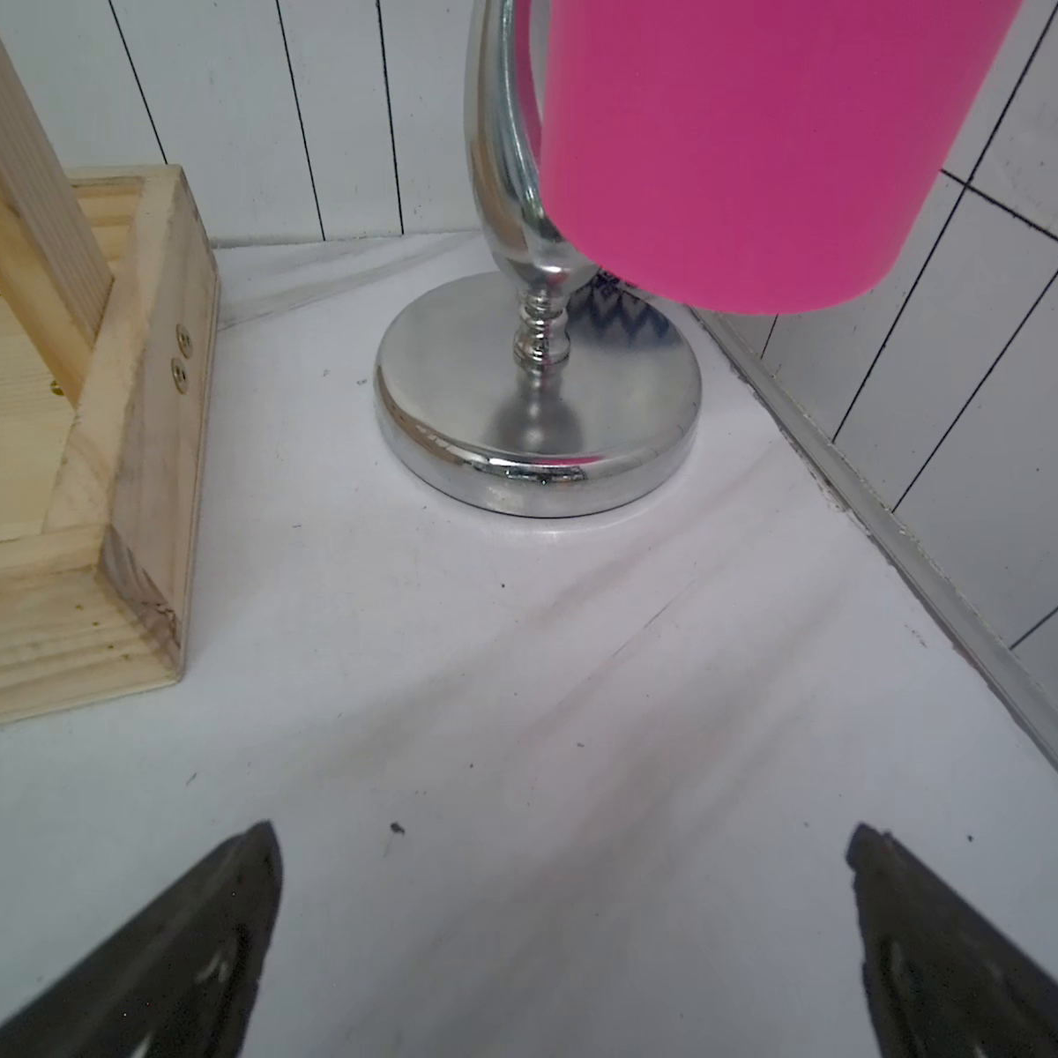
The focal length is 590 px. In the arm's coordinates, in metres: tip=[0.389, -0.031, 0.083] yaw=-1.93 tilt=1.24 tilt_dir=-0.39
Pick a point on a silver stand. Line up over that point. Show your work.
Silver stand: at (552, 431)
Going straight down, the gripper lands at: (543, 961)
Gap right in the picture ~ -0.002 m
Gap up in the picture ~ 0.161 m
Picture right, in the arm's axes = (cos(yaw), sin(yaw)) = (cos(-1.93), sin(-1.93)) = (-0.352, -0.936)
Picture up, in the arm's axes = (-sin(yaw), cos(yaw)) = (0.936, -0.352)
Move = gap right * picture right + gap up * picture up = -0.002 * (-0.352, -0.936) + 0.161 * (0.936, -0.352) = (0.151, -0.055) m
Goal = tip + move = (0.389, -0.031) + (0.151, -0.055) = (0.540, -0.086) m
Distance to move = sqrt(0.151**2 + (-0.055)**2) = 0.161 m
Lined up to begin with (within 0.02 m)? 0.161 >= 0.02, so no
